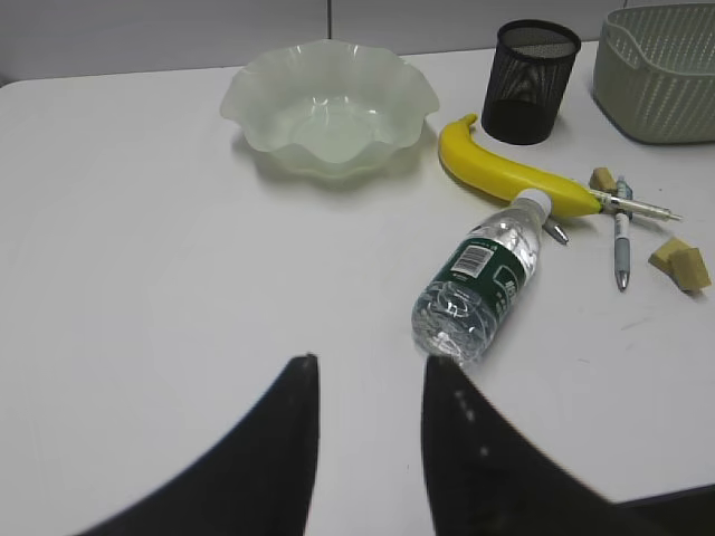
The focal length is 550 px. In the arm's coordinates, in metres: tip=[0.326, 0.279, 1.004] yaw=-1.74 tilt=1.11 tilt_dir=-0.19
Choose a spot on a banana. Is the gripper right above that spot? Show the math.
Banana: at (508, 170)
Where the gripper would land: below the picture
Offset right in the picture ≈ 0.140 m
Offset up in the picture ≈ 0.336 m
Picture right, in the arm's axes = (cos(yaw), sin(yaw)) = (cos(-1.74), sin(-1.74)) = (-0.168, -0.986)
Picture up, in the arm's axes = (-sin(yaw), cos(yaw)) = (0.986, -0.168)
Move = offset right × picture right + offset up × picture up = 0.140 × (-0.168, -0.986) + 0.336 × (0.986, -0.168) = (0.308, -0.194) m
New position = tip + move = (0.326, 0.279) + (0.308, -0.194) = (0.634, 0.085) m
Length of the move = √(0.308² + (-0.194)²) = 0.364 m
Lined up (within 0.02 m)? 0.364 ≥ 0.02, so no
